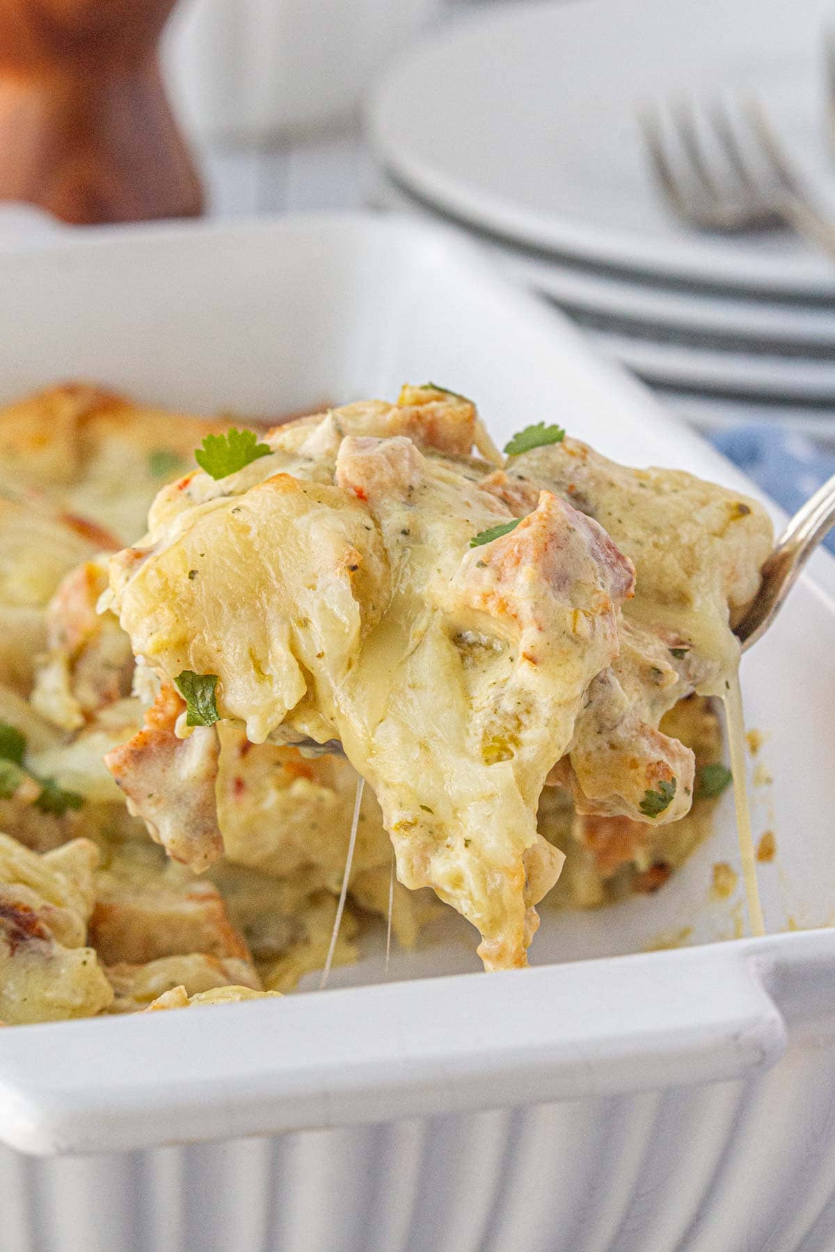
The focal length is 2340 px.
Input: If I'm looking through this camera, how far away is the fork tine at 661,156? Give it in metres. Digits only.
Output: 0.785
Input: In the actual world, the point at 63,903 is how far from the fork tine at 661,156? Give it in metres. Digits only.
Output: 0.421
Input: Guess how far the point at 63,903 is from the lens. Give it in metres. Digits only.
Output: 0.454
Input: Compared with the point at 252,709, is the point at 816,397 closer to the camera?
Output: no
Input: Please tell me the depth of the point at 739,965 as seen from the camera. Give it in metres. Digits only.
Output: 0.396
